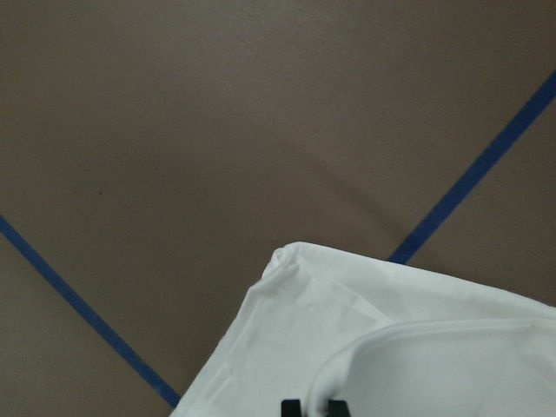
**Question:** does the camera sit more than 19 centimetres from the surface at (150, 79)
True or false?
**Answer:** True.

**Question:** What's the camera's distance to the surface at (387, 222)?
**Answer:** Depth: 25.0 centimetres.

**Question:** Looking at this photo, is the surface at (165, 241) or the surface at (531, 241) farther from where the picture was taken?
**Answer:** I think the surface at (165, 241).

